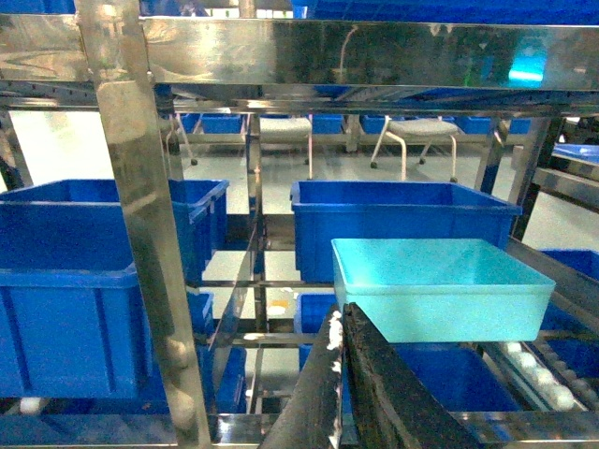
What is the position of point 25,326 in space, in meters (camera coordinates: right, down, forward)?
(-0.309, 0.104, 0.413)

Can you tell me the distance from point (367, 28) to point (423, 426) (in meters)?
0.229

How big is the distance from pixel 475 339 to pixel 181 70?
556 millimetres

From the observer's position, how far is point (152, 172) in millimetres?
256

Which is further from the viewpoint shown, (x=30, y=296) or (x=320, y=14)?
(x=30, y=296)

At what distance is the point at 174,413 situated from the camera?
375 millimetres

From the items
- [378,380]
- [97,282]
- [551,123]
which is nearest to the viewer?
[378,380]

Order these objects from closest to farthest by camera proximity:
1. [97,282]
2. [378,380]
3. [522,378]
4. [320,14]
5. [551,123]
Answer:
[378,380], [320,14], [97,282], [522,378], [551,123]

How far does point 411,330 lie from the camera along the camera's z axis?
572mm

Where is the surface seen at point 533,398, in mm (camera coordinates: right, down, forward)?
(310, 227, 508)

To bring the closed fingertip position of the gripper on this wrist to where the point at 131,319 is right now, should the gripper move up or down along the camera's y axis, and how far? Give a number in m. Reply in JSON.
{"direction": "down", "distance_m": 0.074}

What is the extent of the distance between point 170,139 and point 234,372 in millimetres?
693

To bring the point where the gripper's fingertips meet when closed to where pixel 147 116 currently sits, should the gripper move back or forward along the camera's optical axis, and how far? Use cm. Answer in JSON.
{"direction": "forward", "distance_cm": 13.9}

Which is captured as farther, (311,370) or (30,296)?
(30,296)

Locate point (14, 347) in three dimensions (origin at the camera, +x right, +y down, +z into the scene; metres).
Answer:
(-0.322, 0.127, 0.414)

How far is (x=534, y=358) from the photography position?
56.8 centimetres

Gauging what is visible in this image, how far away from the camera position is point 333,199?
1141mm

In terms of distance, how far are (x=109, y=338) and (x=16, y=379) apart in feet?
0.410

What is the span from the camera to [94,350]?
0.420 meters

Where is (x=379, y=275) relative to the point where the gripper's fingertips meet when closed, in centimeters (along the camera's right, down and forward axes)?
(13.9, 6.5, 66.7)

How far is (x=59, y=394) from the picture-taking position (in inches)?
17.39

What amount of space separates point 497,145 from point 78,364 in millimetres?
1059

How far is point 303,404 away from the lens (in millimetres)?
65

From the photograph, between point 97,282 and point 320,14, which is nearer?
point 320,14

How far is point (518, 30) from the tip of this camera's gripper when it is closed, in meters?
0.235

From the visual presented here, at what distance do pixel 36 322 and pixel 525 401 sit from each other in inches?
26.14

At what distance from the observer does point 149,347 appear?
45.6 centimetres
